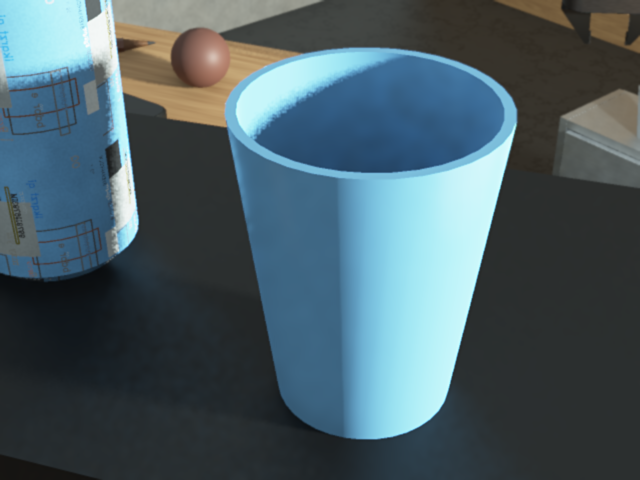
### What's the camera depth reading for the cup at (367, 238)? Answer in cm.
24.4 cm

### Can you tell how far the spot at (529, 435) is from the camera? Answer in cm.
29.5 cm

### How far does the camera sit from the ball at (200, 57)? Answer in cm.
65.8 cm

